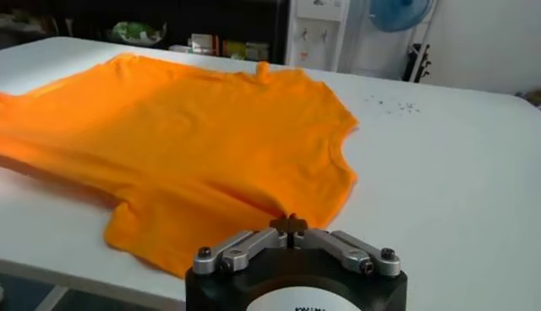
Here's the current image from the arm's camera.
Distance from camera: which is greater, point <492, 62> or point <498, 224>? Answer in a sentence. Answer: Out of point <492, 62> and point <498, 224>, the one further from the camera is point <492, 62>.
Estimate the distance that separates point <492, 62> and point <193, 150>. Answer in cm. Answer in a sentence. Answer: The distance of point <492, 62> from point <193, 150> is about 215.9 centimetres.
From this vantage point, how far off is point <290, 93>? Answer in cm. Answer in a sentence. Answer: The image puts point <290, 93> at a depth of 54.7 centimetres.
